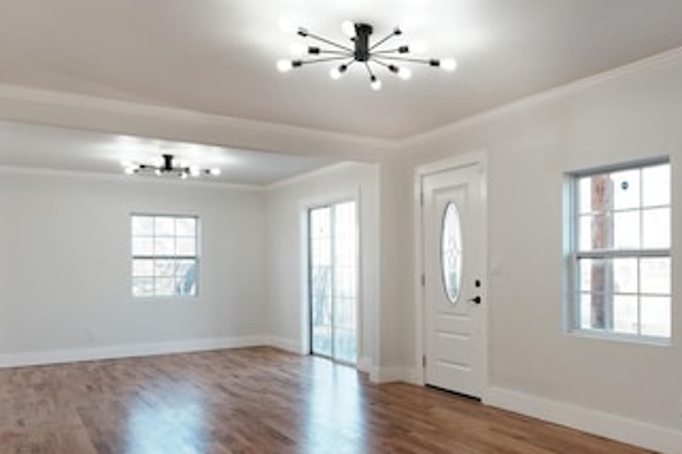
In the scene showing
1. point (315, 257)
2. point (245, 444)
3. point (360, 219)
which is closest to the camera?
point (245, 444)

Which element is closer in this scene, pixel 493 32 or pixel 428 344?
pixel 493 32

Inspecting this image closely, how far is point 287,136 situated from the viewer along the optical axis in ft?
19.6

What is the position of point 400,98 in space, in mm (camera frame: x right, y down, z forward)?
(502, -1015, 4940)

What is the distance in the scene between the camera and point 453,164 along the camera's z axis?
5.65 metres

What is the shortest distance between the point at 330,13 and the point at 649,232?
2.44 metres

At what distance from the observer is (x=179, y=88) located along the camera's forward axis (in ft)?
15.8

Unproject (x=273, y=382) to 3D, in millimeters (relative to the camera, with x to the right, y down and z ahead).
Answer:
(-669, 1652, 6598)

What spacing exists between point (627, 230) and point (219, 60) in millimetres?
2933

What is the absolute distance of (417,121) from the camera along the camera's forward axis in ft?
18.7

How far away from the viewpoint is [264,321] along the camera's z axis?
9849 millimetres

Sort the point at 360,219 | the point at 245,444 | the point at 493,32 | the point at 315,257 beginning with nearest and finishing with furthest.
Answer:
the point at 493,32
the point at 245,444
the point at 360,219
the point at 315,257

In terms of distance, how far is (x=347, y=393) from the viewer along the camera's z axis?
586 centimetres

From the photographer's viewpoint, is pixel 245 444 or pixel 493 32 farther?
pixel 245 444

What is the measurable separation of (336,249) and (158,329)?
293cm

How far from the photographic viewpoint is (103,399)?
613cm

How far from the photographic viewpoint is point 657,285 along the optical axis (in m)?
3.74

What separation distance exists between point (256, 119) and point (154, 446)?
2840 mm

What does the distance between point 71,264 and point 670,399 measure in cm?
764

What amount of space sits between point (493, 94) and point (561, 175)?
0.84 m

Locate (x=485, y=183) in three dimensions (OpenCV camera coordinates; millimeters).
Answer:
(1270, -377, 5214)

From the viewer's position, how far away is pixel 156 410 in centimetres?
554
